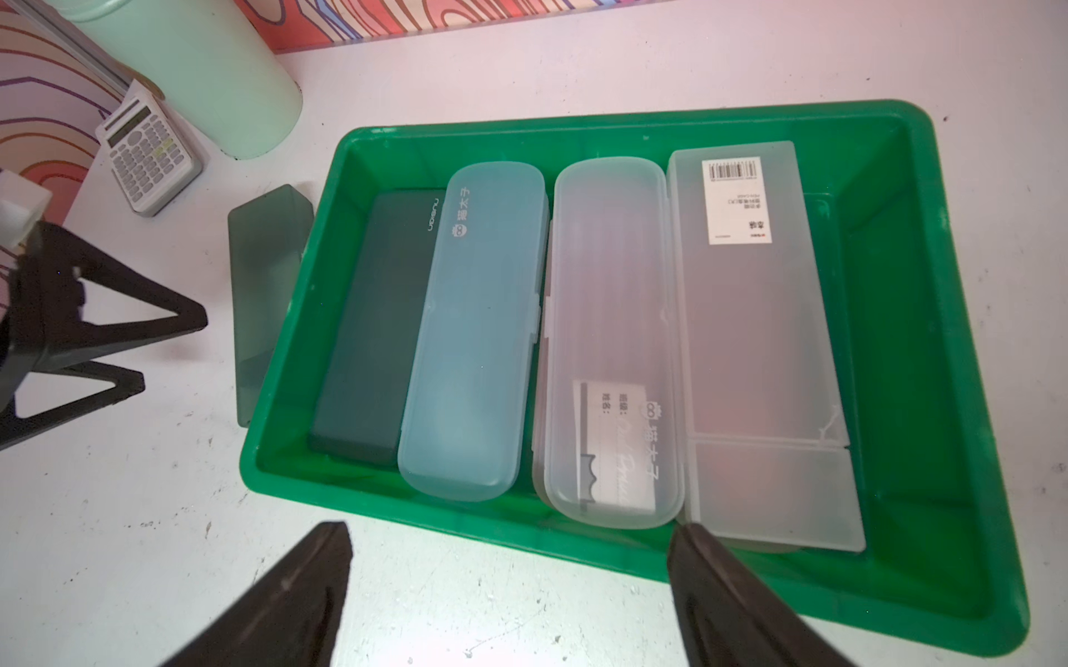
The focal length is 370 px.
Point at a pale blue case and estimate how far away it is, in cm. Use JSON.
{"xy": [461, 427], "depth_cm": 22.9}
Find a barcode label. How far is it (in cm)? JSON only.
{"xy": [736, 195], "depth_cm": 23.1}
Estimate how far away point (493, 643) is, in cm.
22.7
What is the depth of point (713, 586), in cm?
7.8
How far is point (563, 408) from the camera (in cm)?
22.0
